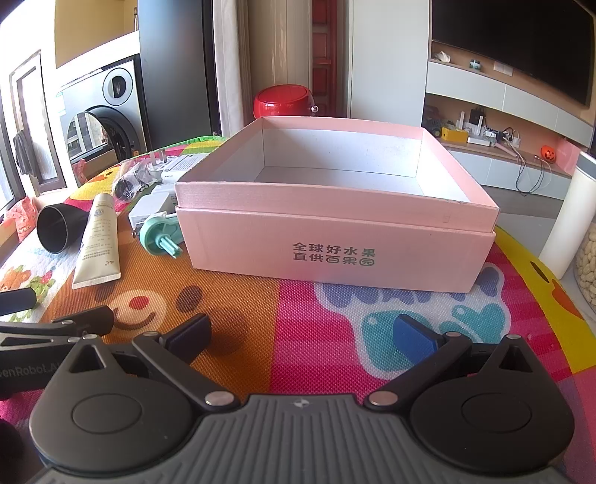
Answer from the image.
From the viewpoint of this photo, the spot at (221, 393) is 0.059 meters away.
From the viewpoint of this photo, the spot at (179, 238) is 0.201 meters away.
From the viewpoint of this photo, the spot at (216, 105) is 1.008 meters away.
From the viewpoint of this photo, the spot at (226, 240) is 0.170 meters away.
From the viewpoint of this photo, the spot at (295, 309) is 0.166 meters away.
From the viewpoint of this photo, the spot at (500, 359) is 0.063 meters away.
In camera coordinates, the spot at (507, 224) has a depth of 0.475 meters.
